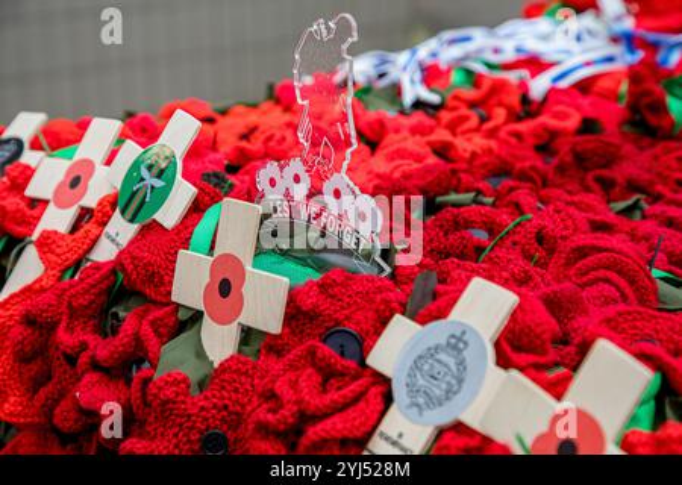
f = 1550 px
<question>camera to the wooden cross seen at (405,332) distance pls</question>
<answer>The camera is 53.3 centimeters from the wooden cross seen at (405,332).</answer>
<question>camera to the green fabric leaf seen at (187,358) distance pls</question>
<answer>The camera is 59.5 centimeters from the green fabric leaf seen at (187,358).</answer>
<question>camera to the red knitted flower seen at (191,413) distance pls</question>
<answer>The camera is 56.2 centimeters from the red knitted flower seen at (191,413).</answer>
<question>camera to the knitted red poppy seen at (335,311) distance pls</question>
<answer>The camera is 56.3 centimeters from the knitted red poppy seen at (335,311).</answer>
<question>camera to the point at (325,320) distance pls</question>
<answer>The camera is 56.4 centimeters from the point at (325,320).</answer>
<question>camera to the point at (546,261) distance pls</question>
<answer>The camera is 63.6 centimeters from the point at (546,261).</answer>
